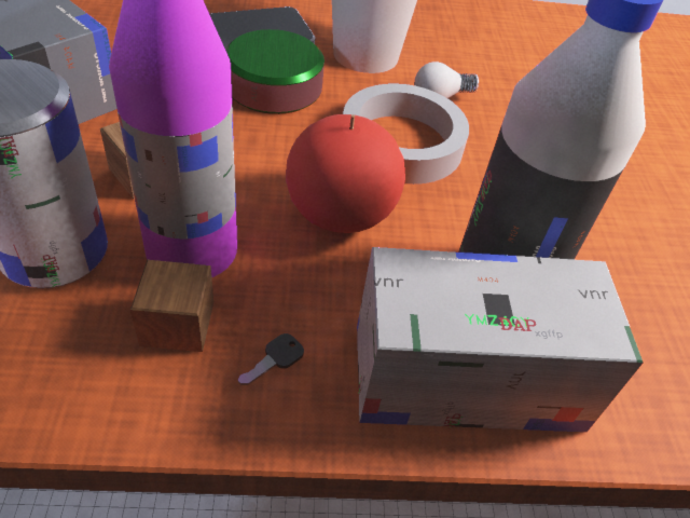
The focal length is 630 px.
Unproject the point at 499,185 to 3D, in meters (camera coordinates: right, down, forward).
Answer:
(0.084, -0.040, 0.346)

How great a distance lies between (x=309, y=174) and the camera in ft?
1.317

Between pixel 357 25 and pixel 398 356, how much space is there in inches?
14.05

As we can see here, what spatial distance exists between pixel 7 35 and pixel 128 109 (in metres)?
0.205

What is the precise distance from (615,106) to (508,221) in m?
0.083

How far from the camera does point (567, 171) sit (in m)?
0.315

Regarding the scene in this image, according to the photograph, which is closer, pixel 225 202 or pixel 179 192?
pixel 179 192

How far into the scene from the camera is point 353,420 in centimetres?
35.2

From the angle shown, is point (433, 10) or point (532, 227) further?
point (433, 10)

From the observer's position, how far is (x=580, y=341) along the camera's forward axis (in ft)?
1.023

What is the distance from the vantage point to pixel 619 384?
323 millimetres

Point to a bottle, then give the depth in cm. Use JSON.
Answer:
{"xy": [565, 138], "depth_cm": 30.4}

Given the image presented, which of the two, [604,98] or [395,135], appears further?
[395,135]

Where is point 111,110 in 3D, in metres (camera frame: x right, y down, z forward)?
(-0.190, -0.120, 0.515)

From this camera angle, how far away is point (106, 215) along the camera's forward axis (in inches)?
17.26

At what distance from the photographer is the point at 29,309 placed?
1.248ft

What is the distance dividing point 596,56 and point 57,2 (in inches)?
15.82

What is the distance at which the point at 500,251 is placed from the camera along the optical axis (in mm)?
368

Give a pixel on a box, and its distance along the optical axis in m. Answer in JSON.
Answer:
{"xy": [491, 341], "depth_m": 0.306}

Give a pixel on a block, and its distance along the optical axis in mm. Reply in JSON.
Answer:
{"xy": [173, 305], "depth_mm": 347}
